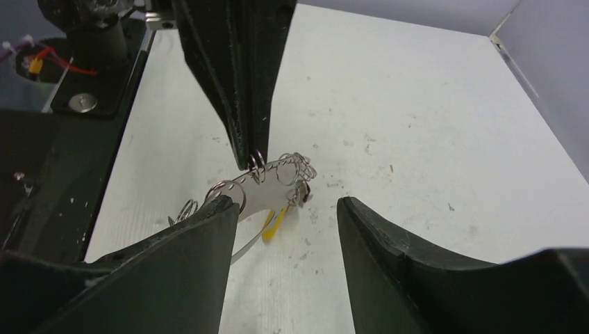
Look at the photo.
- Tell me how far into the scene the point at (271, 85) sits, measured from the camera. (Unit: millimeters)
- 143 mm.
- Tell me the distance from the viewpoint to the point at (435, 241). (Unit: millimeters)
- 367 mm.
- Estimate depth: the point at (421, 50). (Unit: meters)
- 0.612 m.
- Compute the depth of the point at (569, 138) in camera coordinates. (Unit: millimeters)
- 563 mm.
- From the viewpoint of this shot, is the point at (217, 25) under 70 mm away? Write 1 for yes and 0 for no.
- 0
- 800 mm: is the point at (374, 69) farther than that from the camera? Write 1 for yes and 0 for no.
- 0
